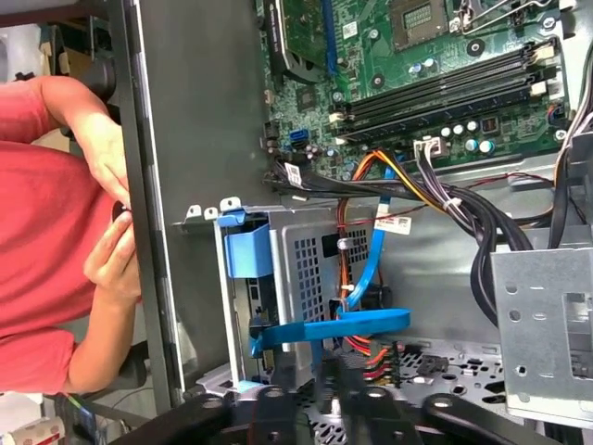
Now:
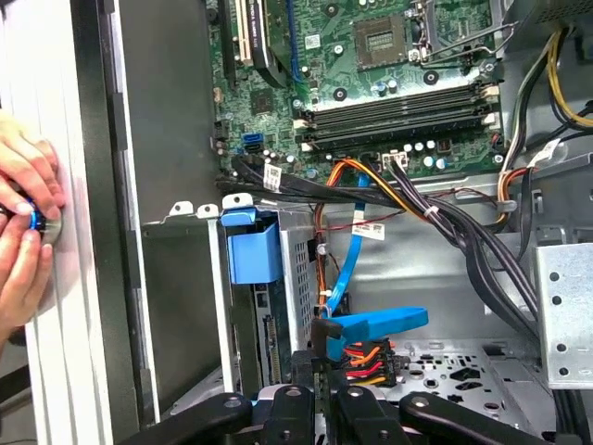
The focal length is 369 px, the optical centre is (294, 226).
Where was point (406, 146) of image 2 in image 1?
[444, 131]
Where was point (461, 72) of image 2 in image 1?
[513, 35]
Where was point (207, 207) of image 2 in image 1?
[210, 209]
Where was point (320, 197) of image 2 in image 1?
[341, 192]
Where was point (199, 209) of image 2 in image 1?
[205, 212]
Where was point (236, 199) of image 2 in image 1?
[229, 202]
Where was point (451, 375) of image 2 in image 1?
[488, 386]
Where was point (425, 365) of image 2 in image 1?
[466, 370]
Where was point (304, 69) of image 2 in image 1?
[339, 60]
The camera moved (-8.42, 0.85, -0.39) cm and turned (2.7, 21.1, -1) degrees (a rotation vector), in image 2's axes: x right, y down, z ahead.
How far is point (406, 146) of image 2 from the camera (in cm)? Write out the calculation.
Match in image 1: (444, 131)
Lens distortion: small
Corrected for the turn = (444, 131) rotated by (-2.7, -21.1, 1) degrees = (301, 157)
Disparity in x = 301 - 406 = -105 px
Pixels from centre = 301 - 294 = 7 px
Depth = (focal length · move right - pixels from centre · move ahead) / disparity = (369 · (-8.42) - 7 · (-0.39)) / (-105) = (-3106.98 - (-2.73)) / (-105) = -3104.25 / (-105) = 29.6 cm
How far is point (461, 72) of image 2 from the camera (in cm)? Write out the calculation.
Match in image 1: (513, 35)
Lens distortion: small
Corrected for the turn = (513, 35) rotated by (-2.7, -21.1, 1) degrees = (356, 81)
Disparity in x = 356 - 461 = -105 px
Pixels from centre = 356 - 294 = 62 px
Depth = (focal length · move right - pixels from centre · move ahead) / disparity = (369 · (-8.42) - 62 · (-0.39)) / (-105) = (-3106.98 - (-24.18)) / (-105) = -3082.8 / (-105) = 29.4 cm
